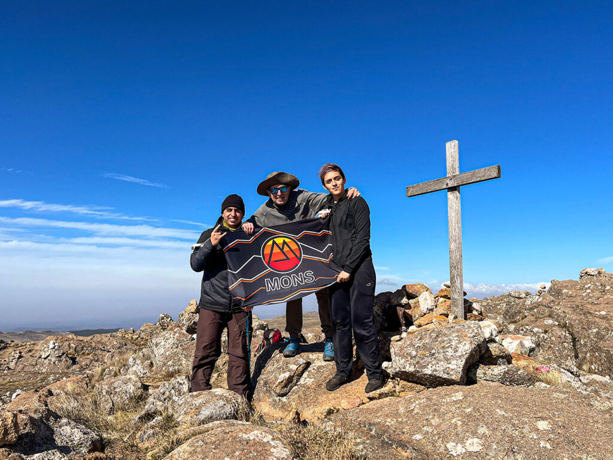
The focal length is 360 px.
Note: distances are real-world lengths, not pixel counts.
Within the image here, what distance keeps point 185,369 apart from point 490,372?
7891 mm

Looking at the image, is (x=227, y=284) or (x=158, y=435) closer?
(x=158, y=435)

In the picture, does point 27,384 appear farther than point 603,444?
Yes

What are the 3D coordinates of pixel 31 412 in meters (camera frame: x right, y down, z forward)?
(-3.83, 2.55, 5.00)

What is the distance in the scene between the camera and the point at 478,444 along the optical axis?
13.9 feet

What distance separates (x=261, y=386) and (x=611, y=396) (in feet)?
19.9

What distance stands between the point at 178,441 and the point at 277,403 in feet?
8.41

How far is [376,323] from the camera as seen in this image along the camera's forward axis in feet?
28.7

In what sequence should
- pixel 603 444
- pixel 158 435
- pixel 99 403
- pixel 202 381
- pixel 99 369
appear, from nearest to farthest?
pixel 603 444 → pixel 158 435 → pixel 202 381 → pixel 99 403 → pixel 99 369

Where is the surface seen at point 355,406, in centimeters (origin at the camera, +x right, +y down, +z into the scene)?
(79, 286, 583)

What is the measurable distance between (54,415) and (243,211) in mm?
4514

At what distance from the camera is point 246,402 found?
6035 mm

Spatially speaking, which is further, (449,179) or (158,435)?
(449,179)

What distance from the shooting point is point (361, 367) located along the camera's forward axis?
22.9 ft

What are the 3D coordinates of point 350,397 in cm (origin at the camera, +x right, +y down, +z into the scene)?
(75, 284, 611)

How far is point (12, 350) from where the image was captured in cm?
1653

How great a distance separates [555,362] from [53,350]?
17689 mm

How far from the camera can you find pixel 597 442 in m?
4.06

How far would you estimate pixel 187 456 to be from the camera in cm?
386

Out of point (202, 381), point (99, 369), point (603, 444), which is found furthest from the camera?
point (99, 369)

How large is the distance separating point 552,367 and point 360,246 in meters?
4.55

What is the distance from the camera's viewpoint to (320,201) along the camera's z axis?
7438mm

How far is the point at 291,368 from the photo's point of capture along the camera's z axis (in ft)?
23.7
